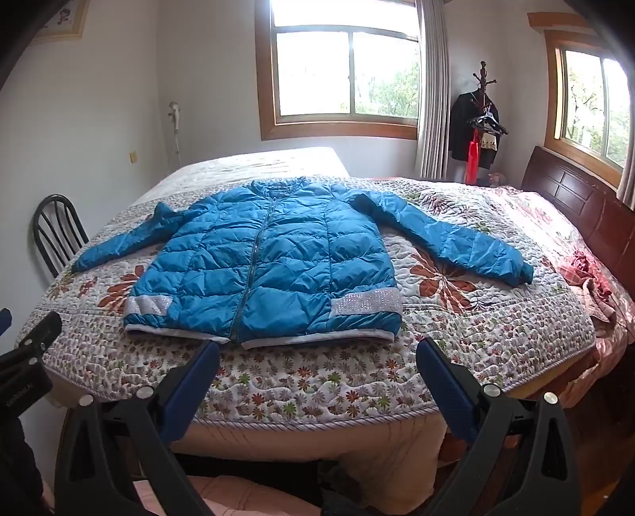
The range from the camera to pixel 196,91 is 145.6 centimeters.
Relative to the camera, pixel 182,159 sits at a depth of 177.3 centimeters.
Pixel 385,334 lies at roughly 25.9 centimeters from the camera.
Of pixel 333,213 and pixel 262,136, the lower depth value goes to pixel 333,213.
